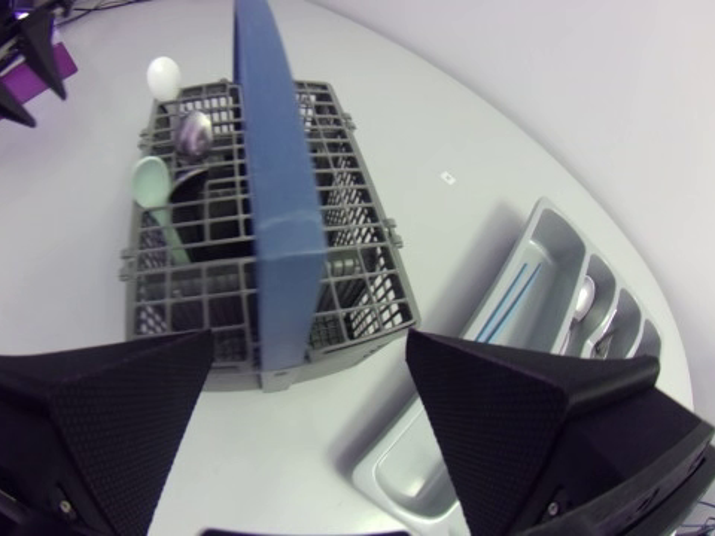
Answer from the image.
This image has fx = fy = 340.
the spot at pixel (356,32) distance from lens: 58 centimetres
the spot at pixel (474,76) camera range: 54 centimetres
the spot at pixel (455,42) depth (from camera): 52 centimetres
greater camera distance (the spot at pixel (486,192), the spot at pixel (273,469)): the spot at pixel (486,192)
estimated depth of the spot at pixel (206,33): 48 centimetres
